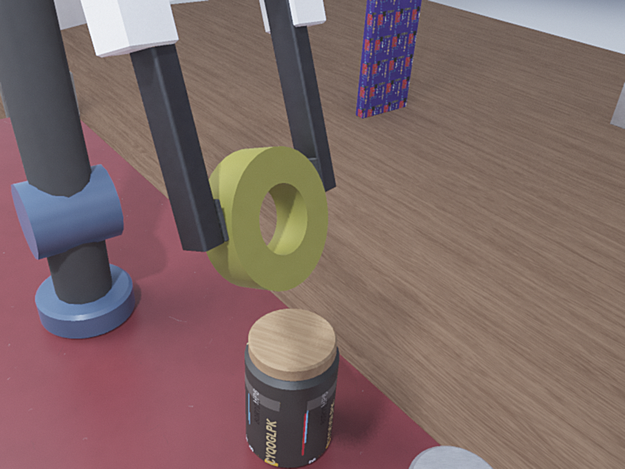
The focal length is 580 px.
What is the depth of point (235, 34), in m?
4.097
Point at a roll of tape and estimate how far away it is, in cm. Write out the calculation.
Position in the image: (294, 218)
Opposite edges: (265, 289), (270, 147)
Size in the image = sqrt((270 - 265)**2 + (289 - 147)**2) = 142 px
Physical size ~ 6.1 cm
Distance = focal length * physical size / size in the image = 580 * 6.1 / 142 = 24.9 cm
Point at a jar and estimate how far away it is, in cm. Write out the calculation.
Position in the image: (290, 386)
Opposite edges: (245, 388), (335, 388)
Size in the image = 335 - 245 = 90 px
Physical size ~ 7.8 cm
Distance = focal length * physical size / size in the image = 580 * 7.8 / 90 = 50.3 cm
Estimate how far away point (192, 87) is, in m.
3.181
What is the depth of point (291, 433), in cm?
51.2
